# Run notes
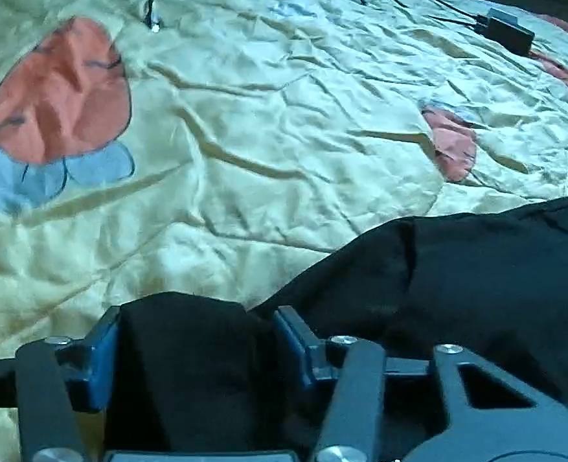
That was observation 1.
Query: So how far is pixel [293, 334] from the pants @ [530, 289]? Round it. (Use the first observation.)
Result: They're about 13 centimeters apart.
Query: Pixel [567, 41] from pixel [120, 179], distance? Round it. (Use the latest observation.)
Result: Best guess: 82 centimeters.
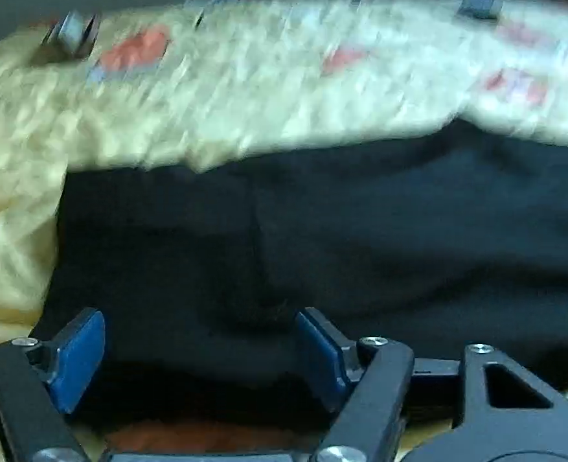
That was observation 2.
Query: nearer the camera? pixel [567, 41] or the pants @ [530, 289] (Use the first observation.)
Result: The pants @ [530, 289] is nearer.
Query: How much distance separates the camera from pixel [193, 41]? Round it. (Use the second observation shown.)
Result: It's about 58 centimeters away.
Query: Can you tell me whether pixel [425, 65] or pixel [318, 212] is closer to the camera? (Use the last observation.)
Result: Pixel [318, 212] is closer.
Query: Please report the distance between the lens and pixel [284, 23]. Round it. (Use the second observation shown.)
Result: Close to 66 centimeters.
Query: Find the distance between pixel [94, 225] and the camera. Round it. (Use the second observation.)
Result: Around 23 centimeters.
